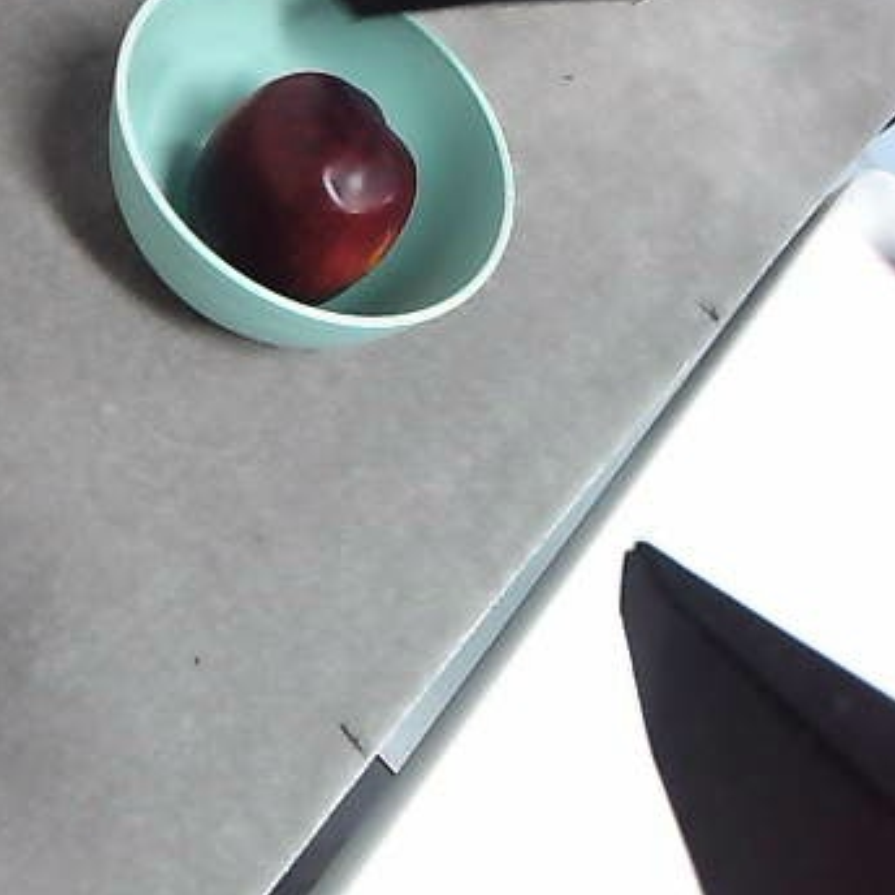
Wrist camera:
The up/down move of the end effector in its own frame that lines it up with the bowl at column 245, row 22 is 2.4 centimetres up.
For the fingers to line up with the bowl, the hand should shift 1.7 centimetres to the left.
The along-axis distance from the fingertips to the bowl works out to 26.5 centimetres.
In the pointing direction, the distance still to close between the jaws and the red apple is 20.4 centimetres.
